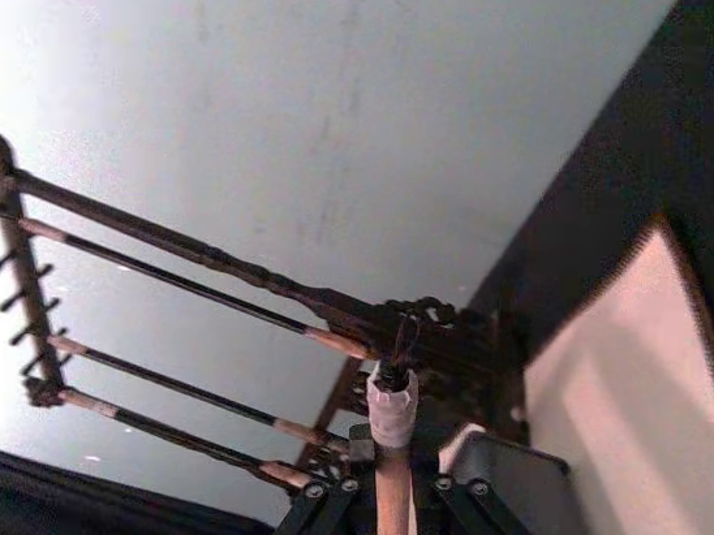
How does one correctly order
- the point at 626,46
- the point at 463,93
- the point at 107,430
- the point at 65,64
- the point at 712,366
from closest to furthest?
the point at 712,366 < the point at 626,46 < the point at 463,93 < the point at 65,64 < the point at 107,430

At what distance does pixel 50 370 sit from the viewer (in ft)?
1.453

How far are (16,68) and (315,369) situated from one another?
432 millimetres

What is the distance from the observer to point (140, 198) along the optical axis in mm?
508

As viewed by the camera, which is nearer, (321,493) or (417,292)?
(321,493)

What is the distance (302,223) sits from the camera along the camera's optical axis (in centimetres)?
48.7

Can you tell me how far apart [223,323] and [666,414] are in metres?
0.515

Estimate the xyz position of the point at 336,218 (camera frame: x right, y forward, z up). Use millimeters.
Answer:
(-18, 475, 45)

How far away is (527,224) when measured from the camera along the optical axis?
418 mm

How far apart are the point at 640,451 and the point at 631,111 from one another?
20.8 centimetres

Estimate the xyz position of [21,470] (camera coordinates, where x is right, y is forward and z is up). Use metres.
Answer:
(-0.682, 1.042, -0.414)

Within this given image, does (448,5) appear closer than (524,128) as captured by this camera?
Yes

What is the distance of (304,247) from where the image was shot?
50.9 cm

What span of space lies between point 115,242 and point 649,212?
0.509 m

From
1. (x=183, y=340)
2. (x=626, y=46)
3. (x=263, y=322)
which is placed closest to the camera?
(x=626, y=46)

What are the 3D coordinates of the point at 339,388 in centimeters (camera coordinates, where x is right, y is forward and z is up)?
(-1.2, 36.6, -8.7)

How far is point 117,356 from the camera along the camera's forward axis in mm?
717

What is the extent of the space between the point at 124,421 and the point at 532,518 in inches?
14.89

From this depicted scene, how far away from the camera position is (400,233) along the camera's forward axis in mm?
471

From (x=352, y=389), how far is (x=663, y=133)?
0.246 meters

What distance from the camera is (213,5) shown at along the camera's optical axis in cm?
36.7

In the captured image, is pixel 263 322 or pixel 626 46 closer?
pixel 626 46

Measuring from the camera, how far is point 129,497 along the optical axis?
1043 mm
